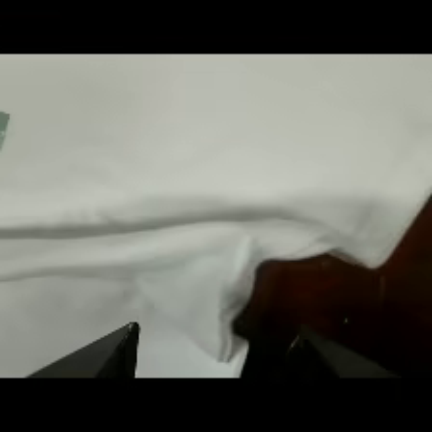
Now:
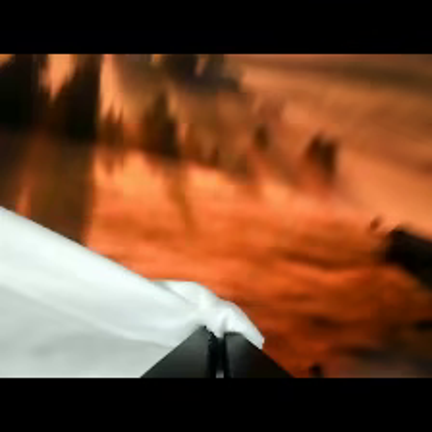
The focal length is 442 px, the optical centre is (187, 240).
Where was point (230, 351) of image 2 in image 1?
on the gripper
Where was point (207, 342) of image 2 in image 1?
on the gripper
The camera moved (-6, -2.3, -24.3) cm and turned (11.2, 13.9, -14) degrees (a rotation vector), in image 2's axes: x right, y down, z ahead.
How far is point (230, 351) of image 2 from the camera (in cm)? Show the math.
In image 1: it moves with the camera, so can't triangulate
Depth by eye ≈ 13.4 cm
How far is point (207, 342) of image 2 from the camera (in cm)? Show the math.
In image 1: it moves with the camera, so can't triangulate
Depth by eye ≈ 14.3 cm
